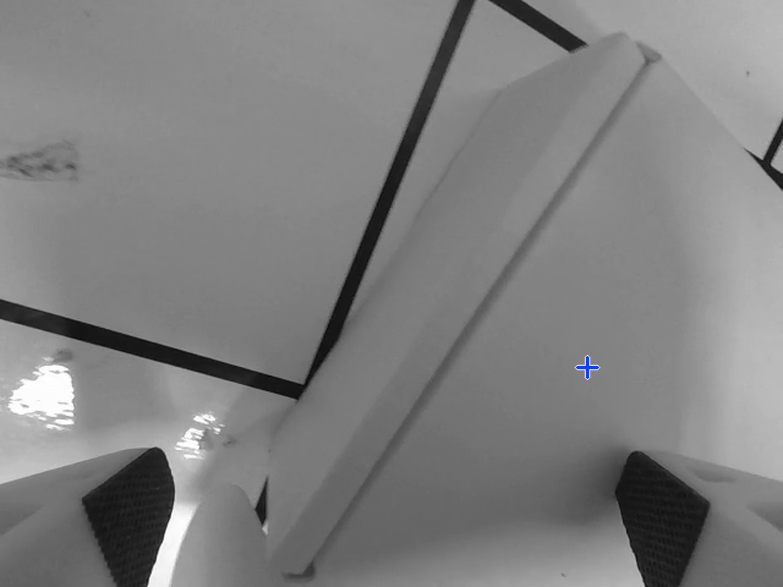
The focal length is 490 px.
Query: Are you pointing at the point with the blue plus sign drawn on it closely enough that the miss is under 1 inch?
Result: No.
